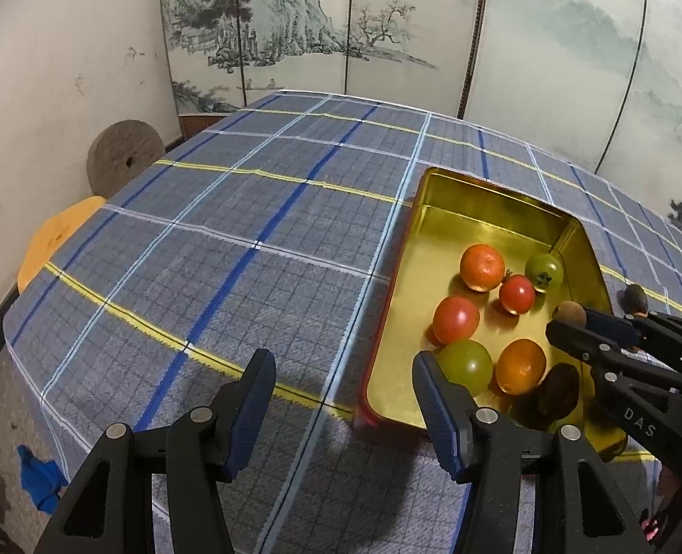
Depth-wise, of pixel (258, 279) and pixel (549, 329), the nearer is pixel (549, 329).
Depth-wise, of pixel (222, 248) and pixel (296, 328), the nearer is pixel (296, 328).
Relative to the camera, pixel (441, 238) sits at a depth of 27 cm.
